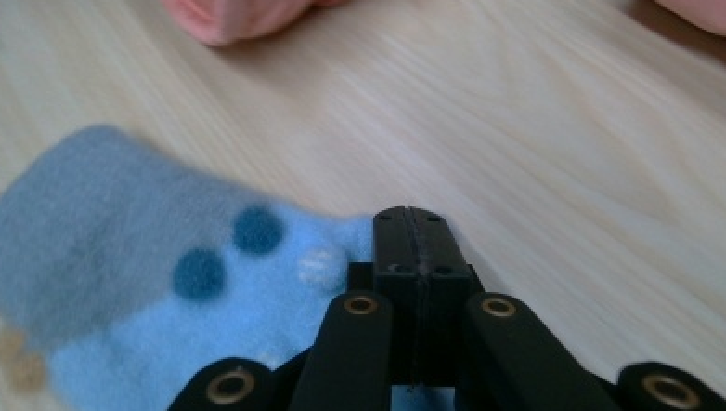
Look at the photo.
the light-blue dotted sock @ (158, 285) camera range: 9.3 centimeters.
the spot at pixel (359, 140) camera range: 13.1 centimeters.
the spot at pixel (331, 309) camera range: 6.8 centimeters.
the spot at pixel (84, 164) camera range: 11.3 centimeters.
